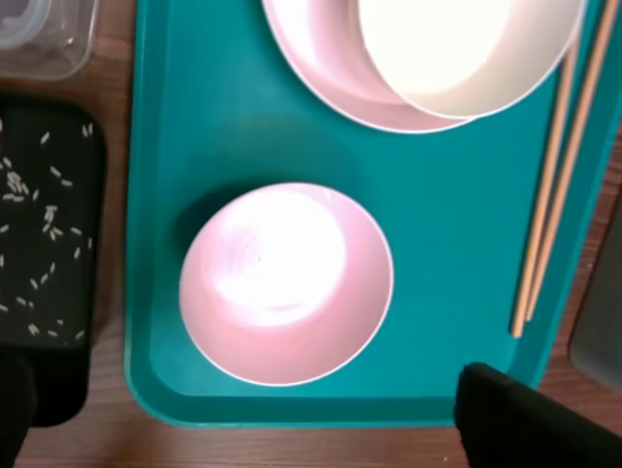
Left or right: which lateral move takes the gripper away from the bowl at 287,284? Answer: left
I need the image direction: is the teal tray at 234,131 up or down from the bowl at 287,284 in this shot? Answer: up
